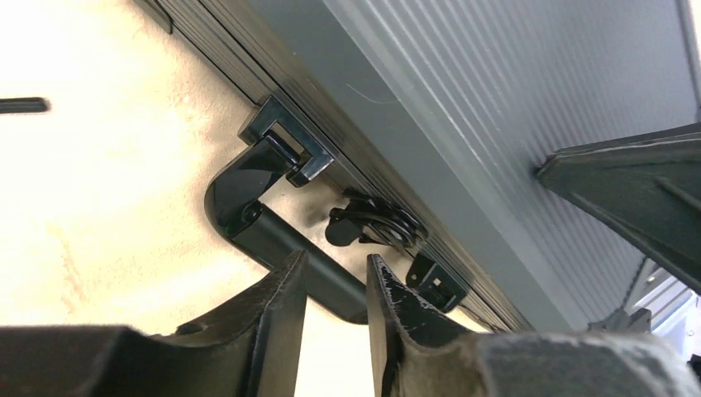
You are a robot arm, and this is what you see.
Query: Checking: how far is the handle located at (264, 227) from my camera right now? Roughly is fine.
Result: Roughly 7 inches.
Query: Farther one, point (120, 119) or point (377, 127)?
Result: Looks like point (120, 119).
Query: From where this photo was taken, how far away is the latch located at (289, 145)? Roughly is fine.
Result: Depth: 6 inches.
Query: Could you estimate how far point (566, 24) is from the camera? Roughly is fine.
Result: 6 inches.
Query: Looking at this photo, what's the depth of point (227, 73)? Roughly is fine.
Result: Its depth is about 6 inches.
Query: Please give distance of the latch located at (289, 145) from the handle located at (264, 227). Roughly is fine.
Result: I get 2 inches.
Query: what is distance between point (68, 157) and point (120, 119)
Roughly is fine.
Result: Estimated: 1 inch.
